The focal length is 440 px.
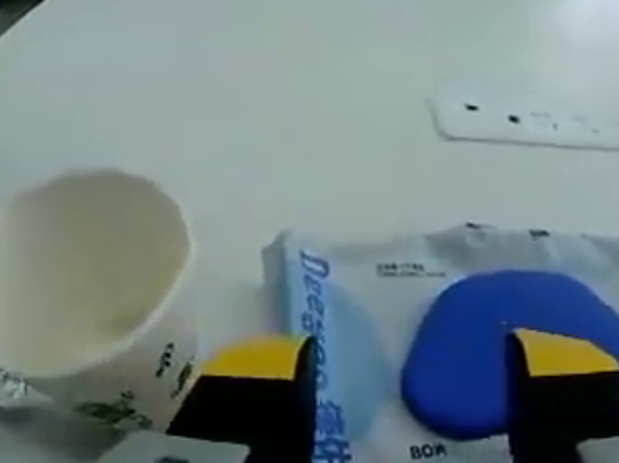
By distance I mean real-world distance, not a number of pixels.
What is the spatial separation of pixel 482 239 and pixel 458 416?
8.9cm

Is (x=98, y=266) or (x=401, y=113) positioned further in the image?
(x=401, y=113)

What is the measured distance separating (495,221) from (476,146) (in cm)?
6.7

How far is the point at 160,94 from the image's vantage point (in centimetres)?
29.7

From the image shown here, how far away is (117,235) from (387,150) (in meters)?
0.180

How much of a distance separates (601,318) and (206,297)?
0.182m

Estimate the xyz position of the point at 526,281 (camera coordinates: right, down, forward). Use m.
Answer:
(0.098, 0.026, 0.185)

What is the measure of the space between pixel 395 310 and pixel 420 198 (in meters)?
0.084

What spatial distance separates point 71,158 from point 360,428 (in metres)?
0.225

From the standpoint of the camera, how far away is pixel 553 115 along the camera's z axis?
30.5 cm

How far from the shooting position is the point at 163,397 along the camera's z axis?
126mm

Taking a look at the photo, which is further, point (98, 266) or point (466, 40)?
point (466, 40)

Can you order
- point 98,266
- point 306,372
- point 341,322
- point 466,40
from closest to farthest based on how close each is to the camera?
point 306,372 → point 98,266 → point 341,322 → point 466,40

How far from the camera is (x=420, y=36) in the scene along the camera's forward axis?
0.382 m

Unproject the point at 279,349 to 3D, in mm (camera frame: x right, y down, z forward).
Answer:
(-8, 29, 107)

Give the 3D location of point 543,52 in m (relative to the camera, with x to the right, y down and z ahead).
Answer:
(0.240, -0.182, 0.382)

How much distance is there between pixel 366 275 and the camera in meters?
0.190

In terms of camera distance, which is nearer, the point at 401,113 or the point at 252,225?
the point at 252,225

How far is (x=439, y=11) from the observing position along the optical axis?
1.410 ft

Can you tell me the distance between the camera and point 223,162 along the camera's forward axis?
0.253 meters

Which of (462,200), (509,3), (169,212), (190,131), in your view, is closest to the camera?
(169,212)

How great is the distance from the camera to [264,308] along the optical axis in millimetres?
193

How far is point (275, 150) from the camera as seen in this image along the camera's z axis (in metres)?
0.262
